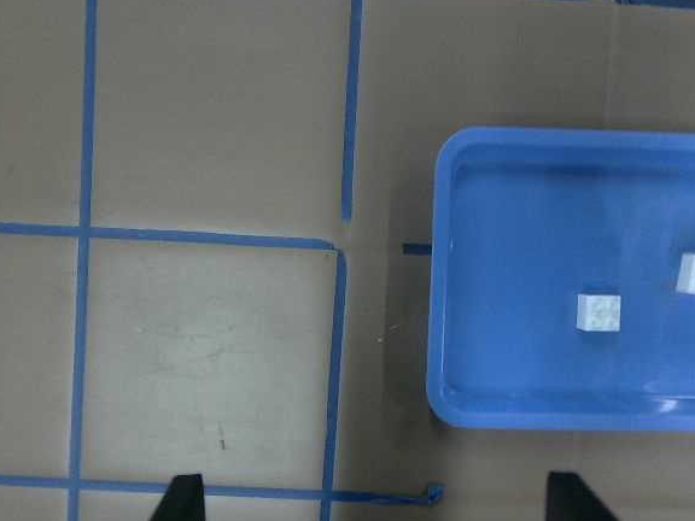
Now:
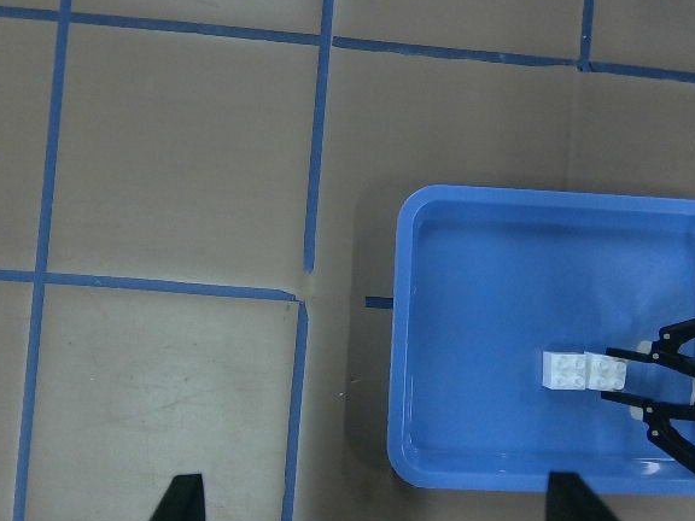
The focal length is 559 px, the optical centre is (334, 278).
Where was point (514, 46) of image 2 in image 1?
out of view
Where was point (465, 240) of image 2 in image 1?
[501, 185]
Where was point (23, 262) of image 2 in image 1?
[67, 217]
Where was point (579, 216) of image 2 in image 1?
[616, 158]
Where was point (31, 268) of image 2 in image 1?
[76, 223]
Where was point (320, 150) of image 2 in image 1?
[355, 97]
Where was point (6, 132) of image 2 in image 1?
[41, 86]
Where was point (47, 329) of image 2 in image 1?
[93, 283]
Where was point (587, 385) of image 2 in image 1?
[620, 326]
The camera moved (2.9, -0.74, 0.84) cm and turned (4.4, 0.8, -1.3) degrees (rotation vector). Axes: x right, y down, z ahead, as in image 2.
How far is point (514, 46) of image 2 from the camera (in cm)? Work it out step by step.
Match in image 1: out of view, so can't triangulate
Estimated depth ≈ 53.7 cm
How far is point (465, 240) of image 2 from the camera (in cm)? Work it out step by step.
Match in image 1: (501, 185)
Lens distortion: small
Corrected for the turn = (501, 185) rotated by (-4.4, -0.8, 1.3) degrees = (493, 233)
Parallax in x = 493 − 465 = 28 px
Pixels from centre = 493 − 334 = 159 px
Depth = (focal length × move right − pixels from centre × move ahead) / parallax = (559 × 2.9 − 159 × 0.84) / 28 = (1621.1 − 133.56) / 28 = 1487.54 / 28 = 53.1 cm
